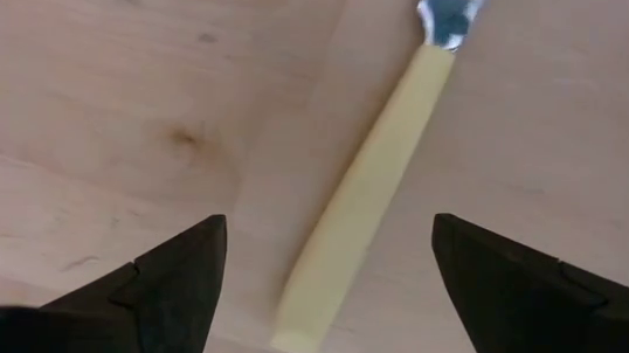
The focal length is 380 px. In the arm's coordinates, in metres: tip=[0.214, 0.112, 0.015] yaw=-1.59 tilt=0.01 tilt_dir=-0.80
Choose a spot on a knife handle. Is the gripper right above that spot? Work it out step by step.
Knife handle: at (332, 256)
Going straight down, the gripper lands at: (321, 193)
Gap right in the image ≈ 0.005 m
Gap up in the image ≈ -0.025 m
Image right, in the arm's axes = (cos(yaw), sin(yaw)) = (cos(-1.59), sin(-1.59)) = (-0.019, -1.000)
Image up, in the arm's axes = (-sin(yaw), cos(yaw)) = (1.000, -0.019)
Move = gap right × image right + gap up × image up = 0.005 × (-0.019, -1.000) + (-0.025) × (1.000, -0.019) = (-0.025, -0.005) m
New position = tip + move = (0.214, 0.112) + (-0.025, -0.005) = (0.189, 0.107) m
Distance to move = √((-0.025)² + (-0.005)²) = 0.025 m
Lined up (within 0.02 m)? 0.025 ≥ 0.02, so no
